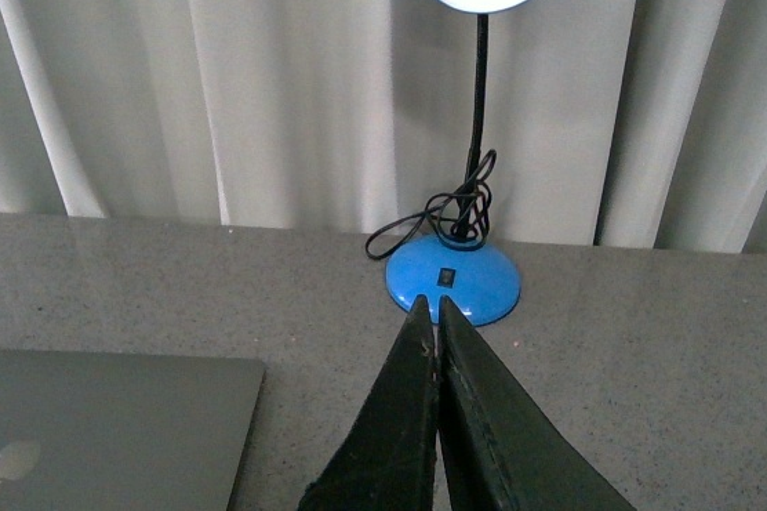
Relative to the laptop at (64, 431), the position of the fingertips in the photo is higher.
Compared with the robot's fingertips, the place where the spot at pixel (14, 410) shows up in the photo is lower.
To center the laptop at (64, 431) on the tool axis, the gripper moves 23.7 centimeters left and 28.9 centimeters down.
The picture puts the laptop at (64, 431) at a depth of 40.3 centimeters.
